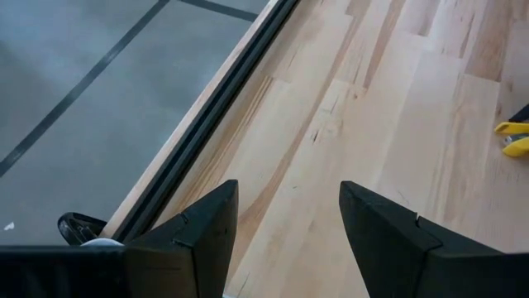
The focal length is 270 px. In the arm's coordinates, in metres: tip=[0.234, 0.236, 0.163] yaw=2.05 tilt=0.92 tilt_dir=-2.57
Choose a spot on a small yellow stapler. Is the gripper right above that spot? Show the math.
Small yellow stapler: at (513, 127)
Where the gripper would land: (299, 265)
Error right in the picture ≈ 0.225 m
Error up in the picture ≈ 0.121 m
Picture right, in the arm's axes = (cos(yaw), sin(yaw)) = (cos(2.05), sin(2.05)) = (-0.461, 0.887)
Picture up, in the arm's axes = (-sin(yaw), cos(yaw)) = (-0.887, -0.461)
Move = error right × picture right + error up × picture up = 0.225 × (-0.461, 0.887) + 0.121 × (-0.887, -0.461) = (-0.211, 0.144) m
Target = tip + move = (0.234, 0.236) + (-0.211, 0.144) = (0.023, 0.380) m
Distance to move = √((-0.211)² + 0.144²) = 0.255 m
Lined up (within 0.02 m)? 0.255 ≥ 0.02, so no
